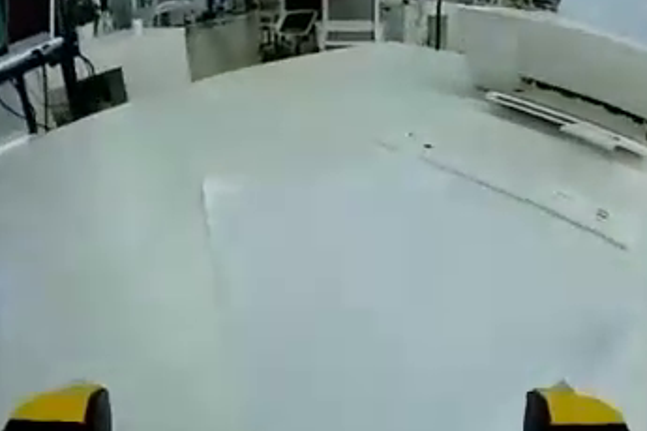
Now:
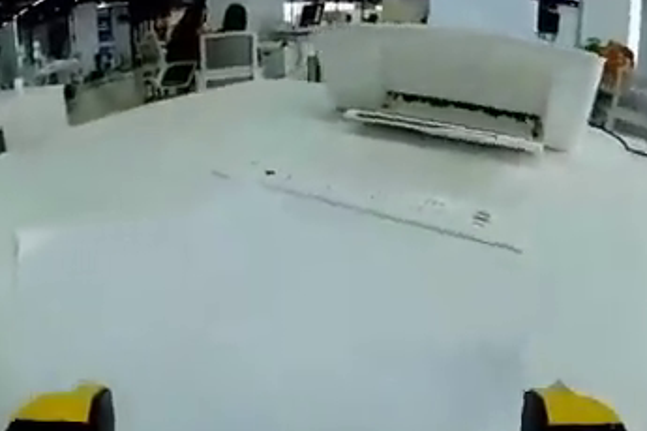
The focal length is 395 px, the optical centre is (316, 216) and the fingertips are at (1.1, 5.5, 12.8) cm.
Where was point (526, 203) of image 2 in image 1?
[637, 204]
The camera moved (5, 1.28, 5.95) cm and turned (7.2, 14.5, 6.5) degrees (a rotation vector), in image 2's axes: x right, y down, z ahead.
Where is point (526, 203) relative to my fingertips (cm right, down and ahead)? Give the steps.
Same point in image 1: (637, 204)
Lens distortion: too large to triangulate
Depth: about 31.8 cm
Right of the camera: about 18.7 cm
Down from the camera: about -1.2 cm
Offset = (right, down, depth) - fingertips = (18.7, -1.2, 31.8) - (1.1, 5.5, 12.8) = (17.6, -6.7, 19.0) cm
Between the fingers? no
